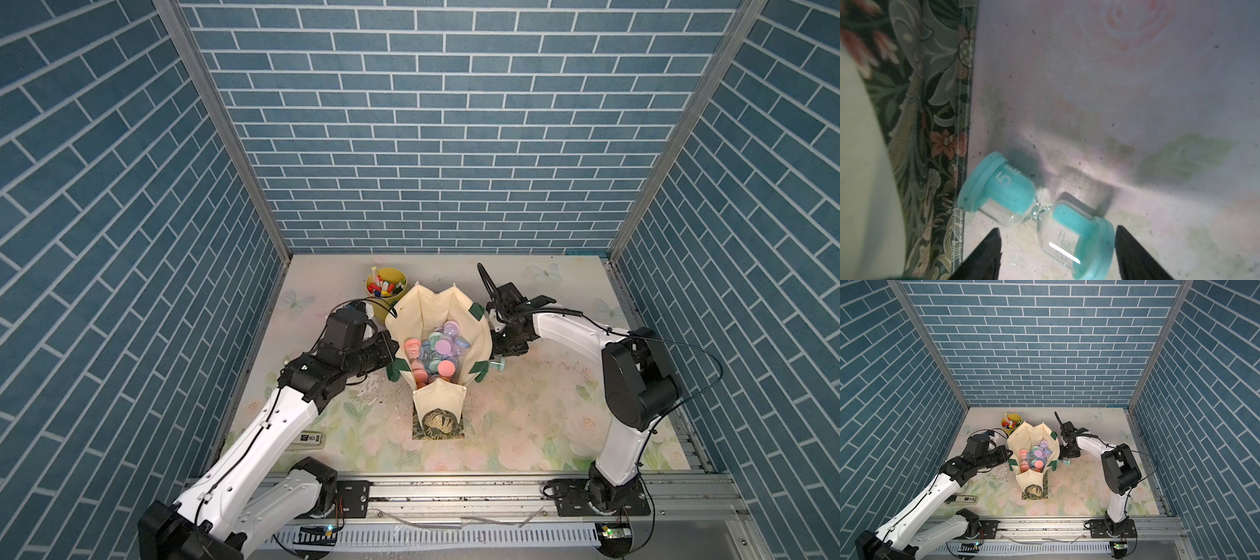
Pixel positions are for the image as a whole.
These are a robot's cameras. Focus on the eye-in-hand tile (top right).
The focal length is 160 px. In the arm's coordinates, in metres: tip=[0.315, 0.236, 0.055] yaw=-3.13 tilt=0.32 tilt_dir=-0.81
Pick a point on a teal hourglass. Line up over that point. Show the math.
Teal hourglass: pixel (1020, 199)
Spot straight below the gripper: (1063, 194)
Gap right in the image ≈ -0.027 m
Gap up in the image ≈ 0.006 m (measured in the arm's xy plane; from this camera angle, the point appears below the landing spot)
Image right, in the arm's axes = (cos(yaw), sin(yaw)) = (cos(-3.13), sin(-3.13)) = (-1.000, -0.012)
Image up, in the arm's axes = (-sin(yaw), cos(yaw)) = (0.012, -1.000)
Move = gap right × image right + gap up × image up = -0.027 × (-1.000, -0.012) + 0.006 × (0.012, -1.000) = (0.027, -0.006) m
Goal = tip + move = (0.315, 0.236) + (0.027, -0.006) = (0.342, 0.230) m
Distance to move = √(0.027² + (-0.006)²) = 0.028 m
Lined up to begin with (within 0.02 m)? 0.028 ≥ 0.02, so no
